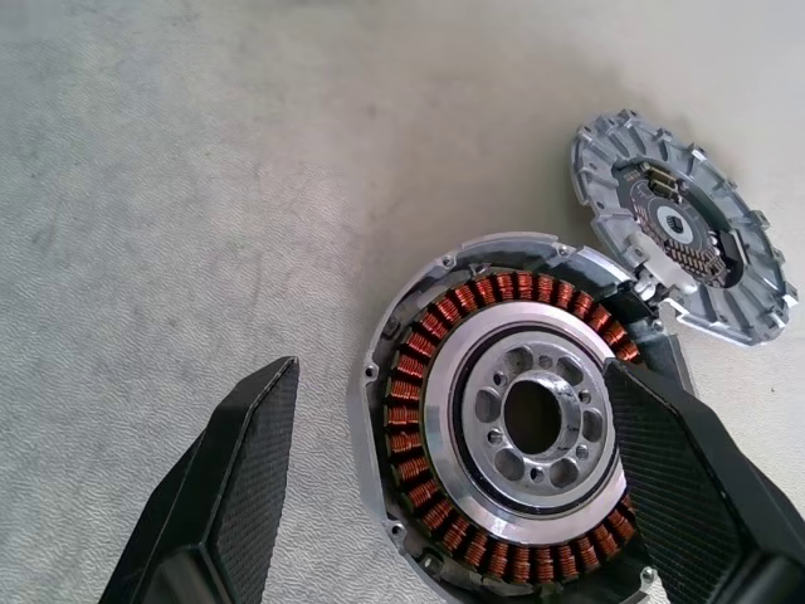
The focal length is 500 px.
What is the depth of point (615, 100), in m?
0.20
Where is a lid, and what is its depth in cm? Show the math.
Pixel: (674, 220)
Opposite edges: (583, 125), (775, 335)
Size in the image = √((775 − 583)² + (335 − 125)²) = 285 px
Real size ≈ 9.2 cm
Depth = focal length × real size / size in the image = 500 × 9.2 / 285 = 16.1 cm
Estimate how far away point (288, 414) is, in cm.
9.7
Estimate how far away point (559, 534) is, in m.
0.12
